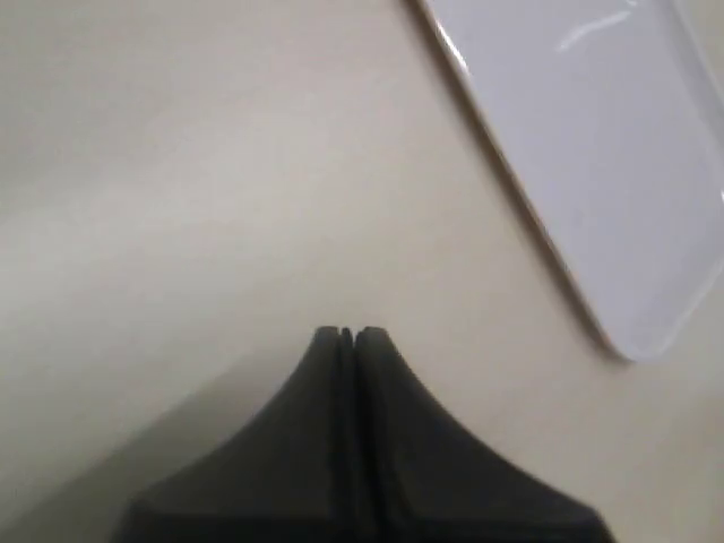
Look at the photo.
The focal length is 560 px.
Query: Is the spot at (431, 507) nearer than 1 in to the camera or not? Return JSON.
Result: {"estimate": false}
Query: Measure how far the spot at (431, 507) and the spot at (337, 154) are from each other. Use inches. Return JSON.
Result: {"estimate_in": 5.9}
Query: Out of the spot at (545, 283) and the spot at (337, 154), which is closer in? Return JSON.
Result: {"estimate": "spot at (337, 154)"}
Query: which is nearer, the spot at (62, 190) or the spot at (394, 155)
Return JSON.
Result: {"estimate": "spot at (62, 190)"}
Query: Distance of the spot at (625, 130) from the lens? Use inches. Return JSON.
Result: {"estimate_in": 10.7}
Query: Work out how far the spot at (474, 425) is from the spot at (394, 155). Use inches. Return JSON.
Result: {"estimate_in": 4.0}
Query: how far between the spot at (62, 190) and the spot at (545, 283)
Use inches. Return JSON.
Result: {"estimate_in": 7.0}
